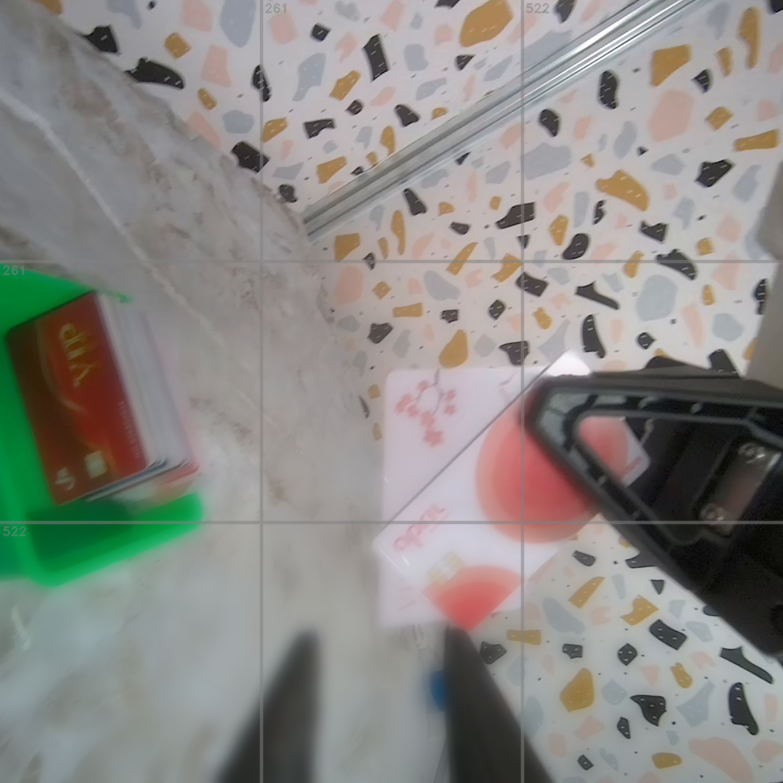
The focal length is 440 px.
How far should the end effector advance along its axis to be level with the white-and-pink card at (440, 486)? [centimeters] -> Measured along the approach axis, the fingertips are short of the white-and-pink card at (440, 486) by 5.2 centimeters.
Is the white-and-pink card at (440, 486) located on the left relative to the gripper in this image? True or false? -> false
